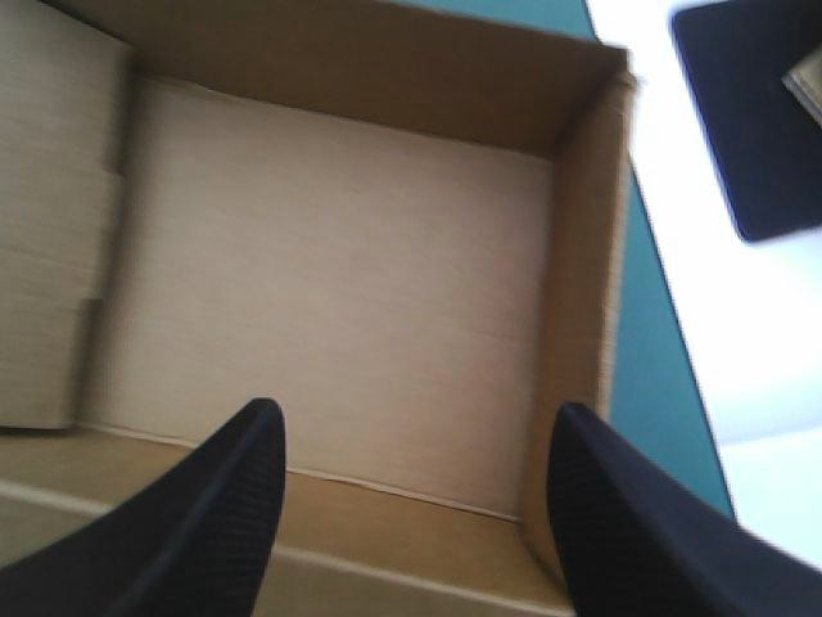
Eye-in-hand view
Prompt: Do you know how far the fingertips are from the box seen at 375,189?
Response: Approx. 223 millimetres.

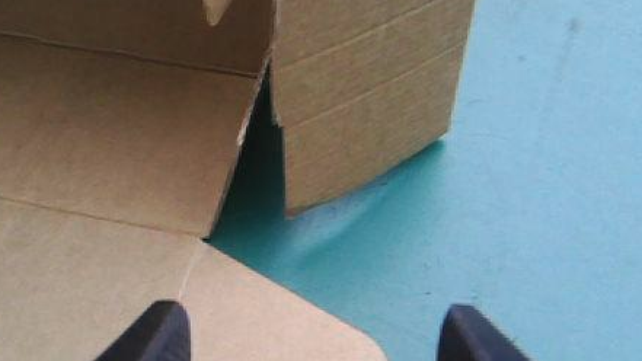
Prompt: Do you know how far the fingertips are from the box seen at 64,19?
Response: Approx. 307 millimetres.

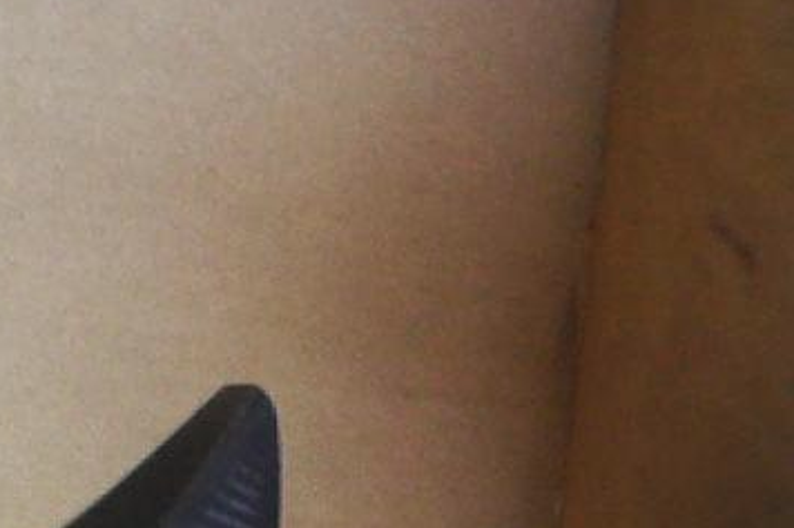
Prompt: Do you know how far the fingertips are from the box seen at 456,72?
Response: Approx. 79 millimetres.

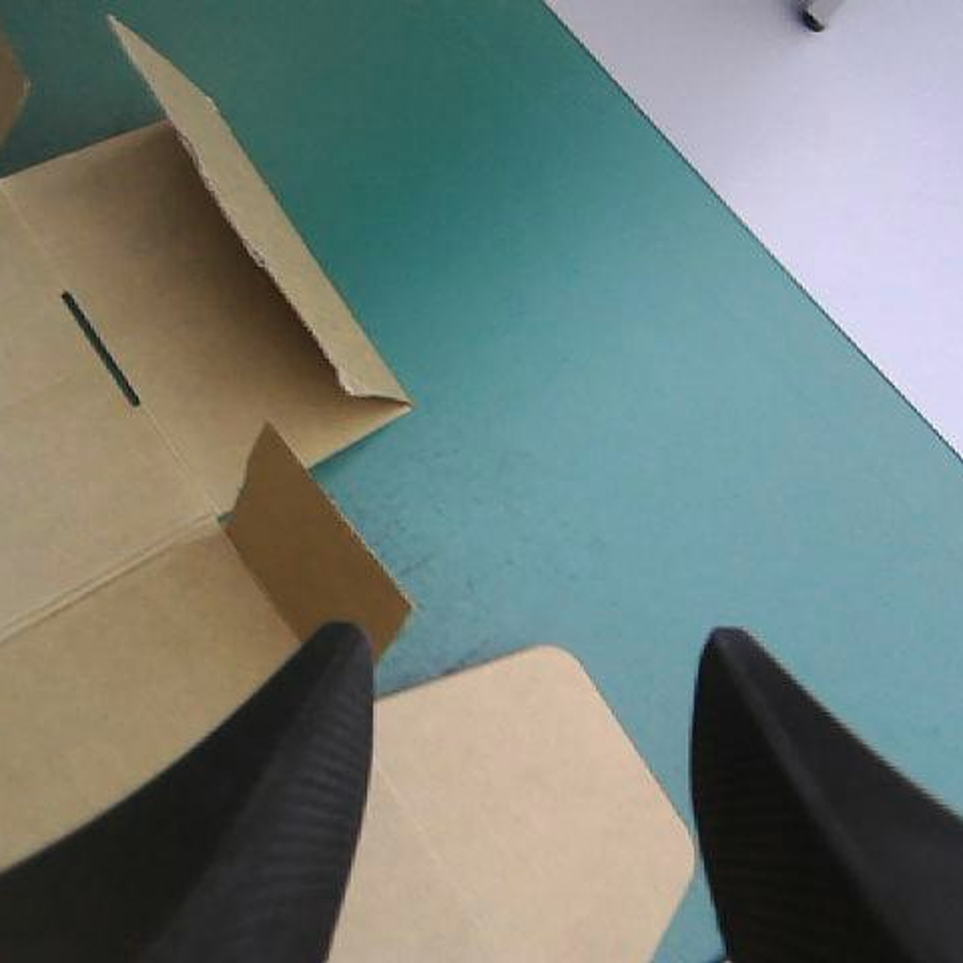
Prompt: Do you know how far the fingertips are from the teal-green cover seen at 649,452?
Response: Approx. 385 millimetres.

